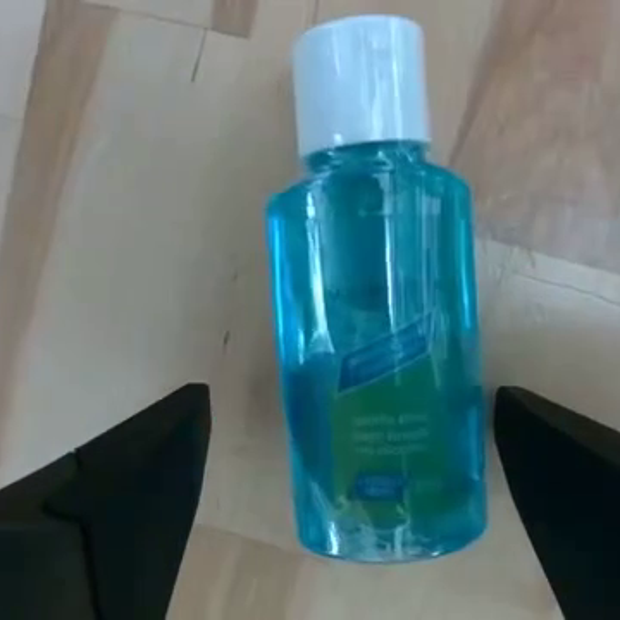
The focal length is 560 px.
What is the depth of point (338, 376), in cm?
9.0
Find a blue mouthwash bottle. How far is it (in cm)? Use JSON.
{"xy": [372, 347], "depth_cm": 8.8}
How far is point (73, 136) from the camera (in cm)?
11.5
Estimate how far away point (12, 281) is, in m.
0.120
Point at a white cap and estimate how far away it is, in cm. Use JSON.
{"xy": [362, 86], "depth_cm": 8.6}
